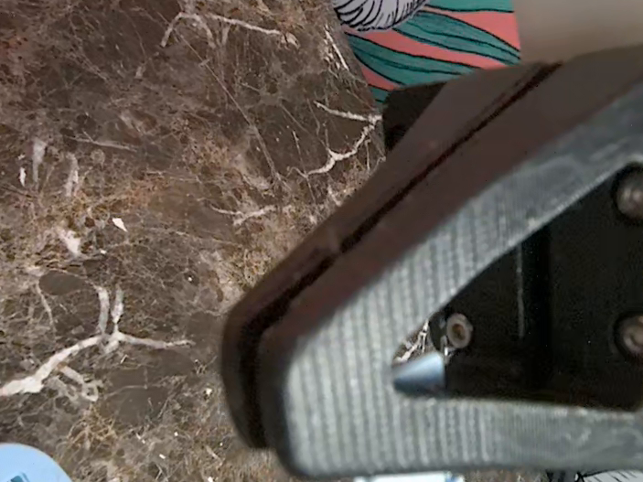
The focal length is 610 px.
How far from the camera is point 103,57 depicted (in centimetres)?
38.9

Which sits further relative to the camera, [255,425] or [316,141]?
[316,141]

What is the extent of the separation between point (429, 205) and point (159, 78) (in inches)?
14.52

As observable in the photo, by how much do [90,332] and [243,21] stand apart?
29.0 centimetres

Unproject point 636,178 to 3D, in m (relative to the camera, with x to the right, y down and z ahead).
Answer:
(0.048, -0.009, 0.088)

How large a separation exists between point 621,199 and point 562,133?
19 millimetres

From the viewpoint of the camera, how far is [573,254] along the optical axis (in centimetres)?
9.8

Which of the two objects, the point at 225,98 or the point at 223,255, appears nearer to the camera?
the point at 223,255

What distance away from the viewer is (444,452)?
0.247 ft

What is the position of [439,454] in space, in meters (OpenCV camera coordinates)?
(0.015, 0.025, 0.075)

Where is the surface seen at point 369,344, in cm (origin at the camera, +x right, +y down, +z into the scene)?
(0.6, 1.1, 6.8)

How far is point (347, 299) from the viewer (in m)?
0.07

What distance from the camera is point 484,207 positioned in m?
0.07

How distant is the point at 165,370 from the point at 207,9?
27.0 centimetres

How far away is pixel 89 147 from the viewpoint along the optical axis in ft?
1.17

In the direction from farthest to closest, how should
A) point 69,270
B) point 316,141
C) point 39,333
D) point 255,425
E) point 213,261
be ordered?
point 316,141 → point 213,261 → point 69,270 → point 39,333 → point 255,425

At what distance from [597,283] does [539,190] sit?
0.03 meters

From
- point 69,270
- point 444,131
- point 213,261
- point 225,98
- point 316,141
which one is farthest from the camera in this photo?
point 316,141

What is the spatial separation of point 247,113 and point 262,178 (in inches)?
1.93

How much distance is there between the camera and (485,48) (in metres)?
0.66

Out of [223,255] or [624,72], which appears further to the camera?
[223,255]

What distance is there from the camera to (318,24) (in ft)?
2.00

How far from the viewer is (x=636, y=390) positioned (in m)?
0.09
